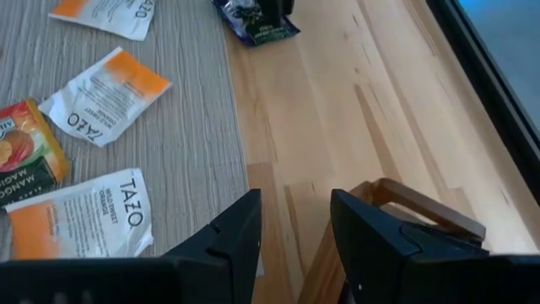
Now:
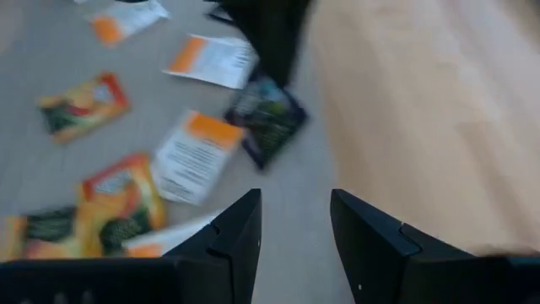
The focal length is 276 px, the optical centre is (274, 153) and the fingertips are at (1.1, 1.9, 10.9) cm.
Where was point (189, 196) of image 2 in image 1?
[95, 136]
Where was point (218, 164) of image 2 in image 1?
[131, 108]
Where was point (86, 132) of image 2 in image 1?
out of view
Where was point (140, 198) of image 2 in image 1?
[31, 149]
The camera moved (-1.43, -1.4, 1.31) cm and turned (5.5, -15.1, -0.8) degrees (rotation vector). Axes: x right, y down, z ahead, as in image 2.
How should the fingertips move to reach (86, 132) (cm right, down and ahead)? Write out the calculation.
In image 1: out of view, so can't triangulate
Estimated depth ≈ 25.9 cm
Right of the camera ≈ -17.9 cm
Down from the camera ≈ -2.0 cm
From the fingertips = (right, down, depth) - fingertips = (-17.9, -2.0, 25.9) - (1.1, 1.9, 10.9) = (-19.0, -3.9, 15.0) cm
Between the fingers? no
